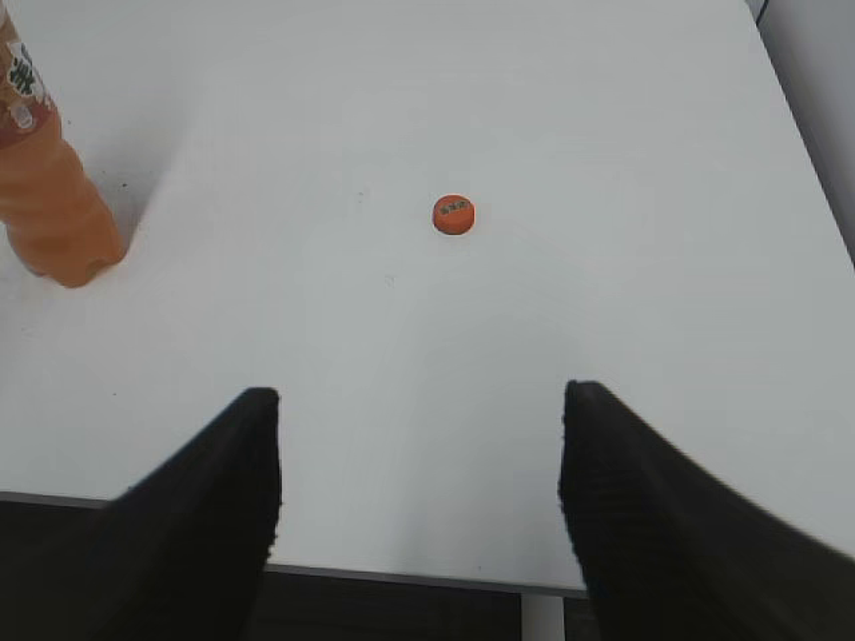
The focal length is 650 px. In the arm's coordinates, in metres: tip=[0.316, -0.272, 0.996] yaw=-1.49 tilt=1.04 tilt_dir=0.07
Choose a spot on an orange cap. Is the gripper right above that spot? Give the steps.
Orange cap: at (452, 210)
Where the gripper would land: (407, 632)
Offset right in the picture: about 0.031 m
Offset up in the picture: about 0.259 m
Picture right, in the arm's axes = (cos(yaw), sin(yaw)) = (cos(-1.49), sin(-1.49)) = (0.081, -0.997)
Picture up, in the arm's axes = (-sin(yaw), cos(yaw)) = (0.997, 0.081)
Move = offset right * picture right + offset up * picture up = 0.031 * (0.081, -0.997) + 0.259 * (0.997, 0.081) = (0.261, -0.010) m
Goal = tip + move = (0.316, -0.272) + (0.261, -0.010) = (0.577, -0.282) m
Distance to move = sqrt(0.261^2 + (-0.010)^2) = 0.261 m
Lined up (within 0.02 m)? 0.261 >= 0.02, so no
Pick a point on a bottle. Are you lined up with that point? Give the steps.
Bottle: at (60, 227)
Where the gripper would land: (407, 632)
Offset right in the picture: about -0.204 m
Offset up in the picture: about 0.213 m
Picture right, in the arm's axes = (cos(yaw), sin(yaw)) = (cos(-1.49), sin(-1.49)) = (0.081, -0.997)
Picture up, in the arm's axes = (-sin(yaw), cos(yaw)) = (0.997, 0.081)
Move = offset right * picture right + offset up * picture up = -0.204 * (0.081, -0.997) + 0.213 * (0.997, 0.081) = (0.196, 0.221) m
Goal = tip + move = (0.316, -0.272) + (0.196, 0.221) = (0.512, -0.051) m
Distance to move = sqrt(0.196^2 + 0.221^2) = 0.295 m
Lined up (within 0.02 m)? 0.295 >= 0.02, so no
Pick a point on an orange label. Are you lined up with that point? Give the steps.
Orange label: at (24, 99)
Where the gripper would land: (407, 632)
Offset right in the picture: about -0.195 m
Offset up in the picture: about 0.229 m
Picture right, in the arm's axes = (cos(yaw), sin(yaw)) = (cos(-1.49), sin(-1.49)) = (0.081, -0.997)
Picture up, in the arm's axes = (-sin(yaw), cos(yaw)) = (0.997, 0.081)
Move = offset right * picture right + offset up * picture up = -0.195 * (0.081, -0.997) + 0.229 * (0.997, 0.081) = (0.213, 0.213) m
Goal = tip + move = (0.316, -0.272) + (0.213, 0.213) = (0.529, -0.059) m
Distance to move = sqrt(0.213^2 + 0.213^2) = 0.301 m
Lined up (within 0.02 m)? 0.301 >= 0.02, so no
